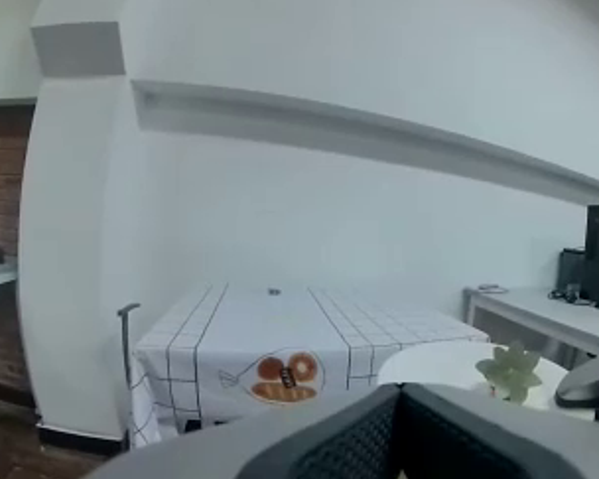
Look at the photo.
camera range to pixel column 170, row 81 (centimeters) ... 103.9
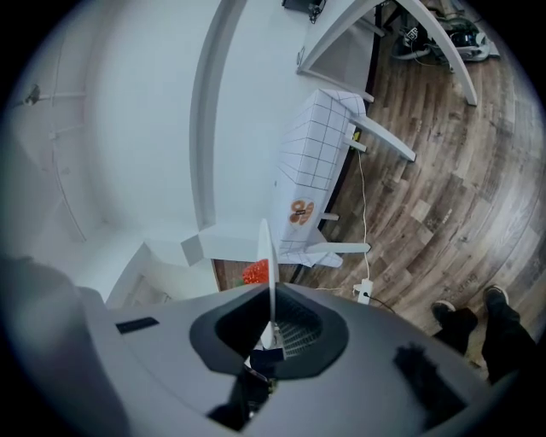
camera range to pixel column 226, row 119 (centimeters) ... 84.8
